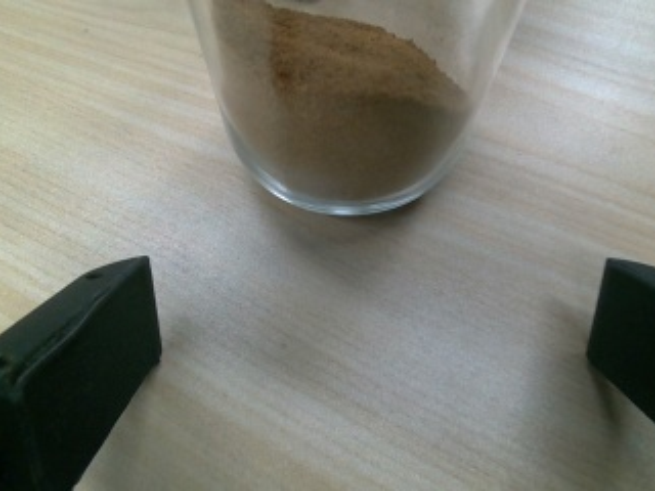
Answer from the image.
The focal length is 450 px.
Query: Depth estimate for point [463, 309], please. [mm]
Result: 136
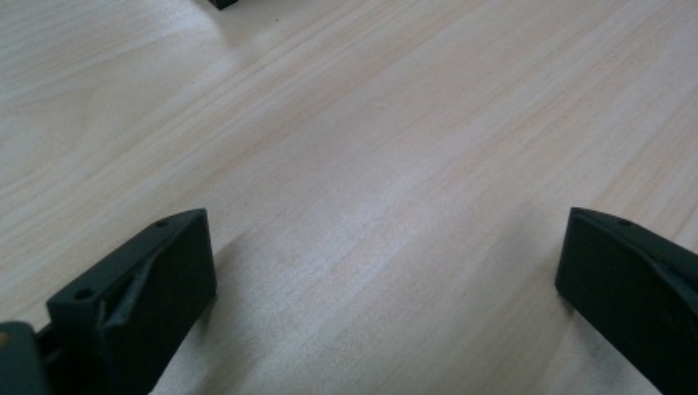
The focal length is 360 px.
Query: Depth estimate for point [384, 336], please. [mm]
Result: 116
